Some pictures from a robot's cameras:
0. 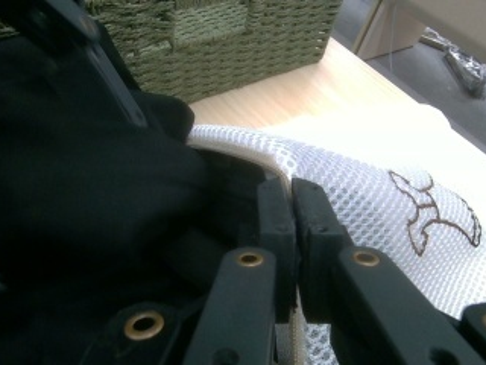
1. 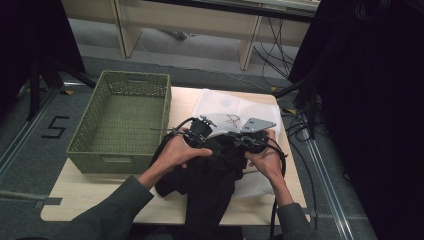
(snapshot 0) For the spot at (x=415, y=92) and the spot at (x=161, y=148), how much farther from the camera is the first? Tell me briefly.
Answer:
My estimate is 150.7 cm.
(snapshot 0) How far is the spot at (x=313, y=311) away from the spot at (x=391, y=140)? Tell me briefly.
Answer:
About 33.6 cm apart.
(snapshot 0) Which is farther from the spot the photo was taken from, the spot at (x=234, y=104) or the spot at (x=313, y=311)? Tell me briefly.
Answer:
The spot at (x=234, y=104), I'd say.
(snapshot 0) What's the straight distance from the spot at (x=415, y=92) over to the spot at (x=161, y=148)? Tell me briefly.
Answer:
Best guess: 181.3 cm.
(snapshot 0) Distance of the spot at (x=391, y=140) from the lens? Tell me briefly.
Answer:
It's 36.7 cm away.
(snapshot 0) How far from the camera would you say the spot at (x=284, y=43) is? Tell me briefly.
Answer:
Somewhere near 38.0 cm.
